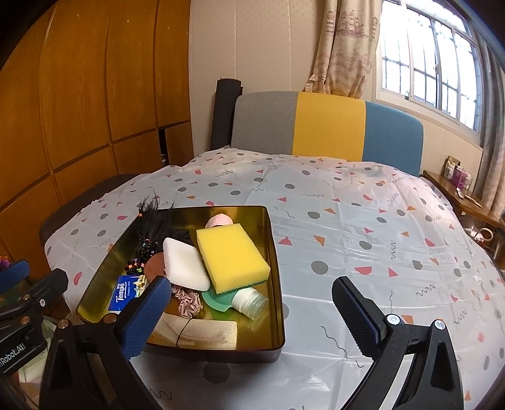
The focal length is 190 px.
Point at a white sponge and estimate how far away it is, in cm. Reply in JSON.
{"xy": [185, 268], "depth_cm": 23.5}
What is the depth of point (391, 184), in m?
0.566
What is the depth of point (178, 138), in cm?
131.5
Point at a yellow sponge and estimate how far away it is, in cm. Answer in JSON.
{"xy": [234, 261], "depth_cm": 23.3}
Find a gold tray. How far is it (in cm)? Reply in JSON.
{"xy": [260, 341], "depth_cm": 20.7}
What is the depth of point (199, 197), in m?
0.531
